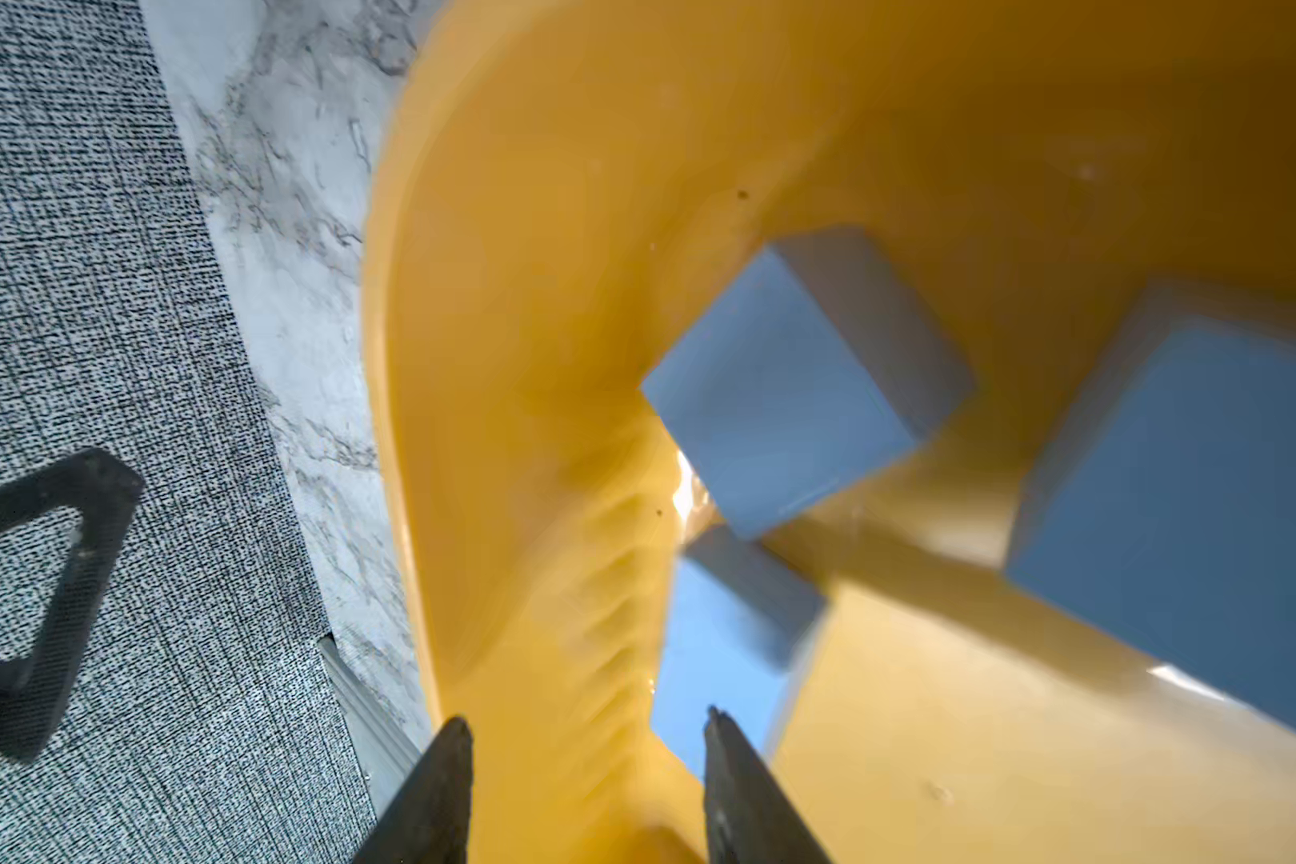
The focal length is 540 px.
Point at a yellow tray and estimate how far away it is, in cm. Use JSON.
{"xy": [1065, 138], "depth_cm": 6.7}
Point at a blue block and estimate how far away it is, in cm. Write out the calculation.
Position in the image: (745, 609)
Opposite edges: (666, 636), (798, 680)
Size in the image = sqrt((798 - 666)^2 + (680 - 636)^2) = 139 px
Actual size: about 2.8 cm
Distance = focal length * actual size / size in the image = 540 * 2.8 / 139 = 10.9 cm
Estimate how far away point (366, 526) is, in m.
0.310
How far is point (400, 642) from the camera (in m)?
0.335
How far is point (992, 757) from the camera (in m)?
0.099
